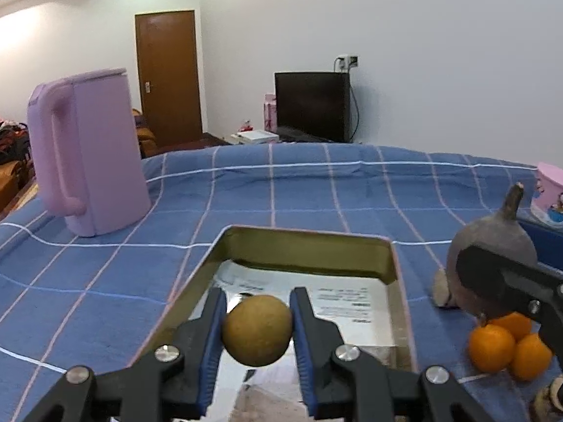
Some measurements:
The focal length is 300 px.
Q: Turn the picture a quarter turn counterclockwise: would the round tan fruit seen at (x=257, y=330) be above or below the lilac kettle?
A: Above
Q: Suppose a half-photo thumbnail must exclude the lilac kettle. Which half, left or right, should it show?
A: Right
